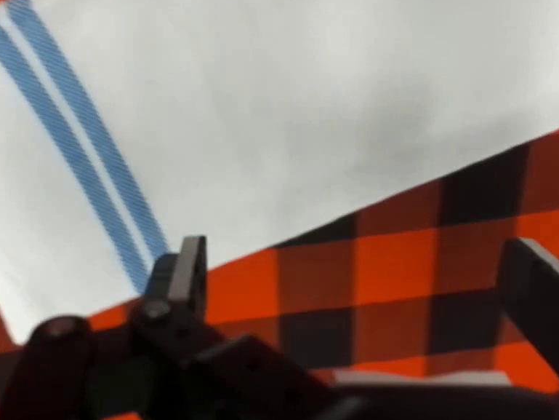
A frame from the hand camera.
How far is it from the spot at pixel (x=120, y=239) over to the spot at pixel (x=298, y=160)? I need it in inches.
around 4 inches
How far away from the viewer does the spot at pixel (x=35, y=91) sit? I need it in inches.
around 9 inches
Compare the depth of the spot at pixel (x=120, y=239) and the spot at pixel (x=542, y=287); which is closer to the camera?
the spot at pixel (x=542, y=287)
5 inches — is the spot at pixel (x=467, y=369) closer than that to the camera? Write 1 for yes and 0 for no.
0
